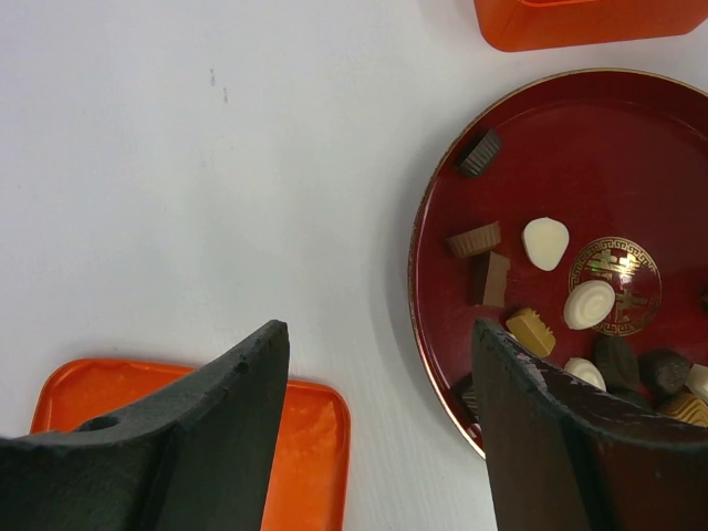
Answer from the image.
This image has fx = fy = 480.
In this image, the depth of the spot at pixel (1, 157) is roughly 321 mm.
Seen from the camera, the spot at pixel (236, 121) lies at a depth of 332 mm.
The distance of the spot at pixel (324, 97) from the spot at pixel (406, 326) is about 169 mm.
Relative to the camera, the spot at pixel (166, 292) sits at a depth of 313 mm.
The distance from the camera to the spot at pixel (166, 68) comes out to 335 mm.
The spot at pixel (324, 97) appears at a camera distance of 337 mm.
